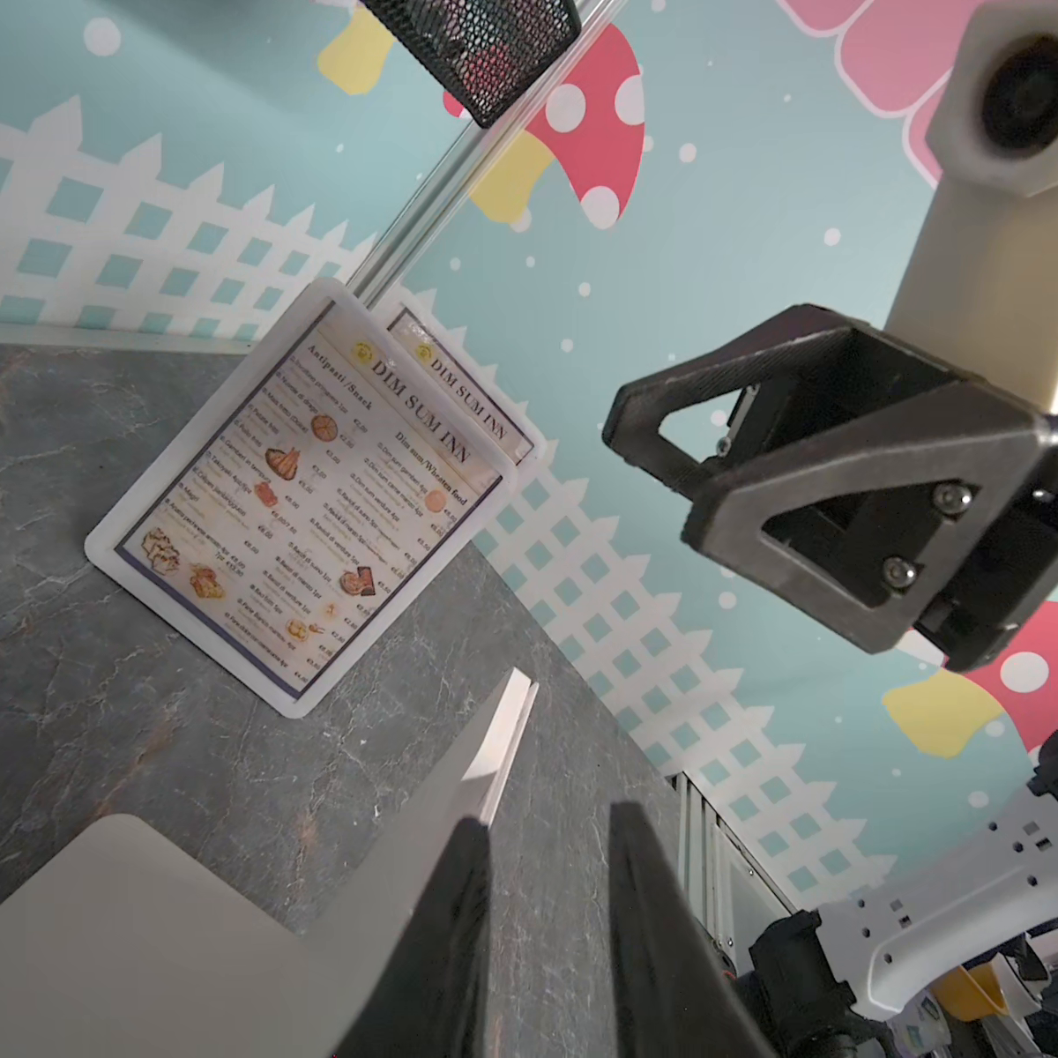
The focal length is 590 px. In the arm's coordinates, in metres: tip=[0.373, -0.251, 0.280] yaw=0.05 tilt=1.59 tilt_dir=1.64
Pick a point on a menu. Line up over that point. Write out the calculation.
Menu: at (337, 479)
Where the gripper would land: below the picture
Offset right in the picture ~ -0.054 m
Offset up in the picture ~ 0.281 m
Picture right, in the arm's axes = (cos(yaw), sin(yaw)) = (cos(0.05), sin(0.05)) = (0.999, 0.050)
Picture up, in the arm's axes = (-sin(yaw), cos(yaw)) = (-0.050, 0.999)
Move = offset right * picture right + offset up * picture up = -0.054 * (0.999, 0.050) + 0.281 * (-0.050, 0.999) = (-0.068, 0.278) m
New position = tip + move = (0.373, -0.251) + (-0.068, 0.278) = (0.305, 0.027) m
Distance to move = sqrt((-0.068)**2 + 0.278**2) = 0.286 m
Lined up before moving (within 0.02 m)? 0.286 >= 0.02, so no
